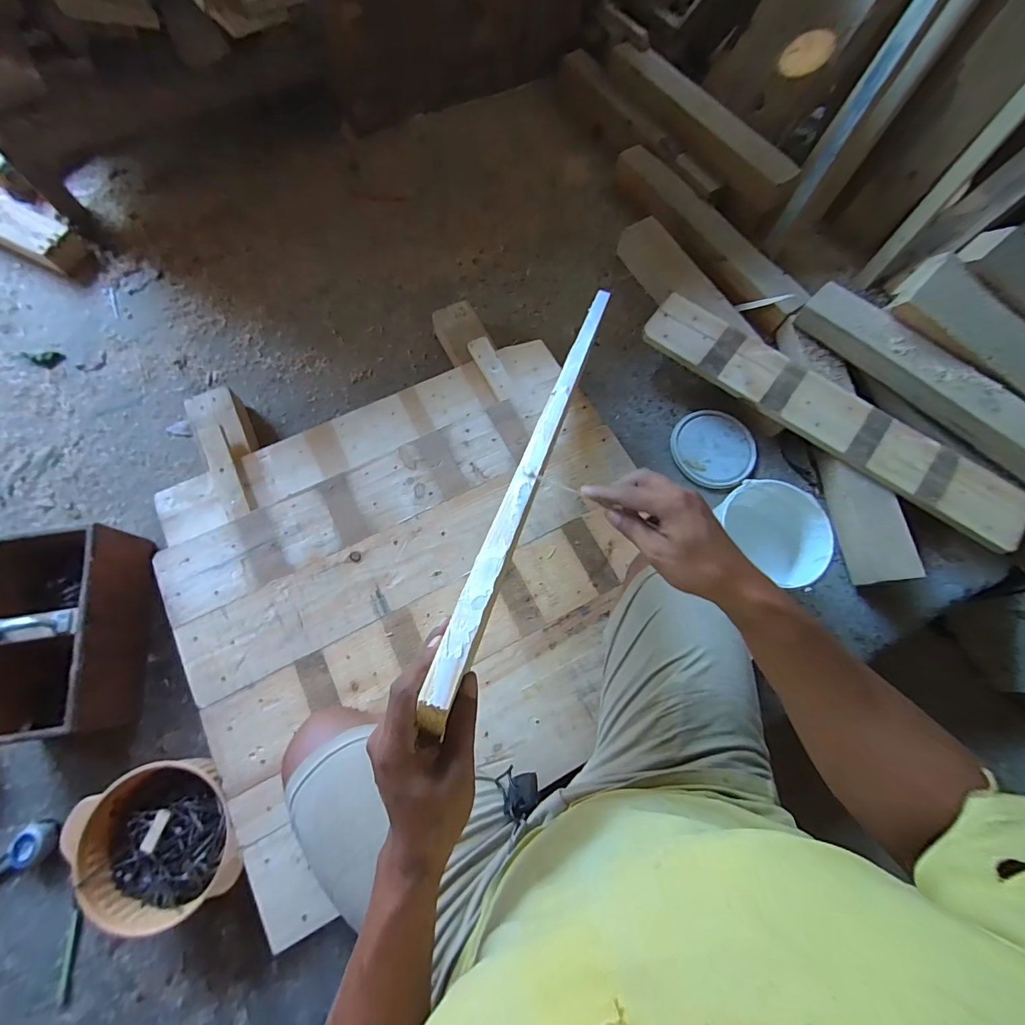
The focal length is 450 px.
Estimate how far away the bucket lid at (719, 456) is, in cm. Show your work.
Endpoints: (669, 449), (757, 449)
Real size ≈ 18.8 cm
Size in the image = 757 − 669 = 88 px
Distance from the camera = focal length × real size / size in the image = 450 × 18.8 / 88 = 96.1 cm
